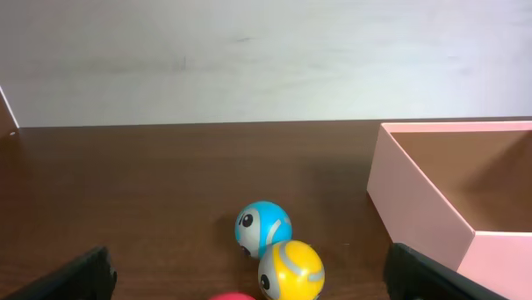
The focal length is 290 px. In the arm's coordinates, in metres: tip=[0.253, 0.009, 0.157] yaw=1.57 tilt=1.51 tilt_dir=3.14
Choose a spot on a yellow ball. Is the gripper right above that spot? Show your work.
Yellow ball: at (291, 274)
Going straight down, the gripper lands: below the picture
Offset right in the picture ≈ 0.029 m
Offset up in the picture ≈ 0.086 m
Picture right, in the arm's axes = (cos(yaw), sin(yaw)) = (cos(1.57), sin(1.57)) = (0.001, 1.000)
Picture up, in the arm's axes = (-sin(yaw), cos(yaw)) = (-1.000, 0.001)
Move = offset right × picture right + offset up × picture up = 0.029 × (0.001, 1.000) + 0.086 × (-1.000, 0.001) = (-0.086, 0.029) m
Target = tip + move = (0.253, 0.009) + (-0.086, 0.029) = (0.167, 0.038) m
Distance to move = √((-0.086)² + 0.029²) = 0.091 m
Lined up (within 0.02 m)? 0.091 ≥ 0.02, so no
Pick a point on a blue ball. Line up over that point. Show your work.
Blue ball: at (262, 228)
Going straight down, the gripper lands: below the picture
Offset right in the picture ≈ 0.008 m
Offset up in the picture ≈ 0.140 m
Picture right, in the arm's axes = (cos(yaw), sin(yaw)) = (cos(1.57), sin(1.57)) = (0.001, 1.000)
Picture up, in the arm's axes = (-sin(yaw), cos(yaw)) = (-1.000, 0.001)
Move = offset right × picture right + offset up × picture up = 0.008 × (0.001, 1.000) + 0.140 × (-1.000, 0.001) = (-0.140, 0.008) m
Target = tip + move = (0.253, 0.009) + (-0.140, 0.008) = (0.113, 0.017) m
Distance to move = √((-0.140)² + 0.008²) = 0.140 m
Lined up to begin with (within 0.02 m)? 0.140 ≥ 0.02, so no
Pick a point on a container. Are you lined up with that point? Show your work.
Container: at (418, 191)
Going straight down, the gripper lands: below the picture
Offset right in the picture ≈ 0.154 m
Offset up in the picture ≈ 0.149 m
Picture right, in the arm's axes = (cos(yaw), sin(yaw)) = (cos(1.57), sin(1.57)) = (0.001, 1.000)
Picture up, in the arm's axes = (-sin(yaw), cos(yaw)) = (-1.000, 0.001)
Move = offset right × picture right + offset up × picture up = 0.154 × (0.001, 1.000) + 0.149 × (-1.000, 0.001) = (-0.149, 0.154) m
Target = tip + move = (0.253, 0.009) + (-0.149, 0.154) = (0.104, 0.163) m
Distance to move = √((-0.149)² + 0.154²) = 0.214 m
Lined up (within 0.02 m)? 0.214 ≥ 0.02, so no
